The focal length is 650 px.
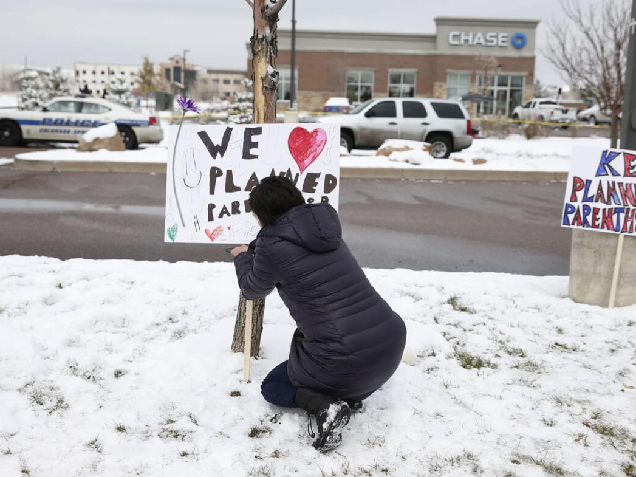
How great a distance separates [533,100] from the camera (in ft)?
139

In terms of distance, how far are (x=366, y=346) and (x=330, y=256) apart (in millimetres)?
477

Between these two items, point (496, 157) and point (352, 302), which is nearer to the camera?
point (352, 302)

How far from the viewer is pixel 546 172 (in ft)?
49.3

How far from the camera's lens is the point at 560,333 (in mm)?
4958

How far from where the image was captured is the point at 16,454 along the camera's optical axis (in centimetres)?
314

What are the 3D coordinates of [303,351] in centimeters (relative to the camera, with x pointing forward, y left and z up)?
(340, 8, -59)

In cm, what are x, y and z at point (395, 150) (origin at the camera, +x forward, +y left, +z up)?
(1614, -191, 217)

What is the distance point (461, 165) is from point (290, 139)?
11935mm

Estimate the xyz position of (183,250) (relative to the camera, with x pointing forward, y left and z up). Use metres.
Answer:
(7.46, 1.52, -0.14)

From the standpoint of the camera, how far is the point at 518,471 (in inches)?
122

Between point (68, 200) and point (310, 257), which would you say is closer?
point (310, 257)

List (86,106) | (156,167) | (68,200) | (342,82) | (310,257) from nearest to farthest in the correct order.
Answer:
(310,257) < (68,200) < (156,167) < (86,106) < (342,82)

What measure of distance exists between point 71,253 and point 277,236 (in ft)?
15.0

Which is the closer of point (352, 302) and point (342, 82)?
point (352, 302)

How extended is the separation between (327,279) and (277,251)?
28cm

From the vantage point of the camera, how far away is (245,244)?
13.6ft

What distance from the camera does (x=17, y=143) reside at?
748 inches

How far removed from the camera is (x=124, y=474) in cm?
302

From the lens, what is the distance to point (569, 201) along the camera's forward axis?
18.7 feet

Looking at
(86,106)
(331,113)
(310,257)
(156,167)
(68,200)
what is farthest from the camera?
(331,113)

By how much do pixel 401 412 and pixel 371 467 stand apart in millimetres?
599

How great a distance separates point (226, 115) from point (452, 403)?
1383 inches
